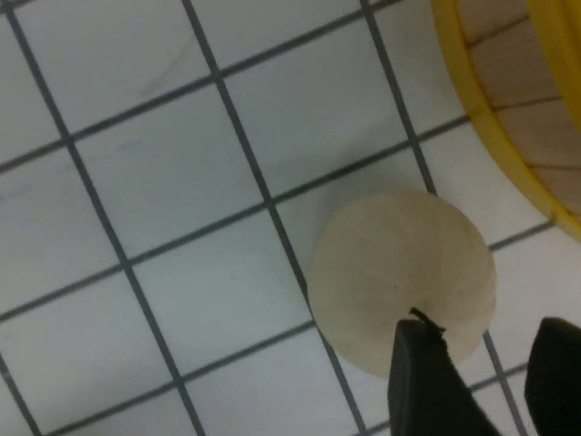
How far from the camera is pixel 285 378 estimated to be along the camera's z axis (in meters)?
0.18

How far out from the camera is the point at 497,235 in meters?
0.18

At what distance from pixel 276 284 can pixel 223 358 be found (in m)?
0.03

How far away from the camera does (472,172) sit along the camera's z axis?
17.4 centimetres

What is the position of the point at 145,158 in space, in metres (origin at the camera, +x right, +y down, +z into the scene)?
(-0.044, -0.018, 0.166)

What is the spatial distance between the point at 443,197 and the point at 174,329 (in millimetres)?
95

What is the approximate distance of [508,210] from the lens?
177mm

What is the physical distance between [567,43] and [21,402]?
0.18 metres

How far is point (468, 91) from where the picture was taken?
0.16m

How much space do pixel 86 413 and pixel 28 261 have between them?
52mm

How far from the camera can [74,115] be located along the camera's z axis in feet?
0.54

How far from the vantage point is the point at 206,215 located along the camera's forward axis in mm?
170

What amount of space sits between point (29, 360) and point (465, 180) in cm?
14.9

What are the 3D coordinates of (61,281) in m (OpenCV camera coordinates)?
(-0.072, 0.020, 0.169)

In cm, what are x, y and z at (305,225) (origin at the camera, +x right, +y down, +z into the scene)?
(0.5, 0.2, 17.3)

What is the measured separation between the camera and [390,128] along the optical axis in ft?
0.56

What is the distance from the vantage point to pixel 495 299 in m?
0.18

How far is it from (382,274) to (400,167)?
1.34 inches
